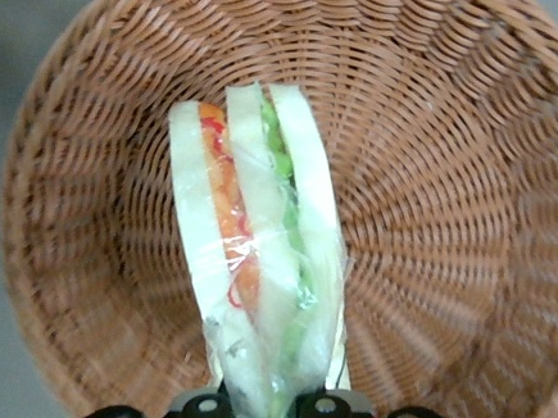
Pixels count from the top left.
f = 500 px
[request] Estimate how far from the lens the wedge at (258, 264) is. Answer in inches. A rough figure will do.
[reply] 6 in
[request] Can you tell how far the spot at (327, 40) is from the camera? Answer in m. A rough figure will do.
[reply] 0.25 m
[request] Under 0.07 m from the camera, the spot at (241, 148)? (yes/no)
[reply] No
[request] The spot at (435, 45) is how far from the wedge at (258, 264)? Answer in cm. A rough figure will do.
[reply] 16 cm
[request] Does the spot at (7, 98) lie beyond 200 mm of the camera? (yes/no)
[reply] Yes
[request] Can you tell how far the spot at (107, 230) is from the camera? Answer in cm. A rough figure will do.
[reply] 28 cm
